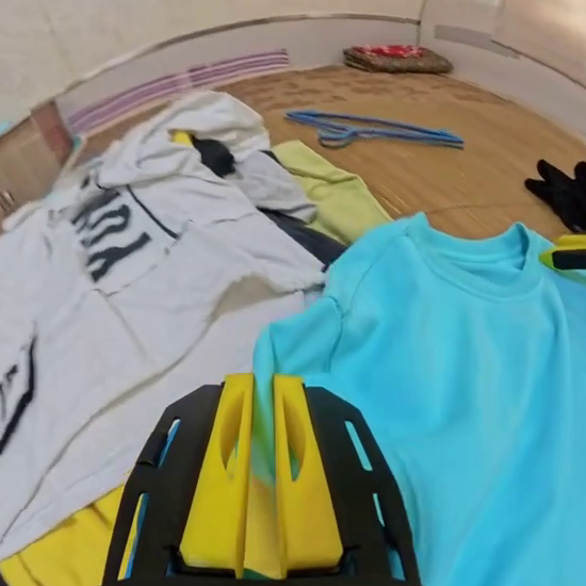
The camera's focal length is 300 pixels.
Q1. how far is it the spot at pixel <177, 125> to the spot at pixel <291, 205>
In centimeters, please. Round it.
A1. ~23cm

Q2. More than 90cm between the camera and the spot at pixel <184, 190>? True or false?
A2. False

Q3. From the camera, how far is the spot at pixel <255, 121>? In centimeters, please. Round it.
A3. ~51cm

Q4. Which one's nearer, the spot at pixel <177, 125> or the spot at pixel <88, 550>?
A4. The spot at pixel <88, 550>

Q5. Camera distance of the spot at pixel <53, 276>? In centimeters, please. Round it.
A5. ~37cm

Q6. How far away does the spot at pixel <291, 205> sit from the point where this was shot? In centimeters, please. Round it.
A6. ~48cm

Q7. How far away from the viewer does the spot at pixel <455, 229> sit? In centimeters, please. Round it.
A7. ~46cm

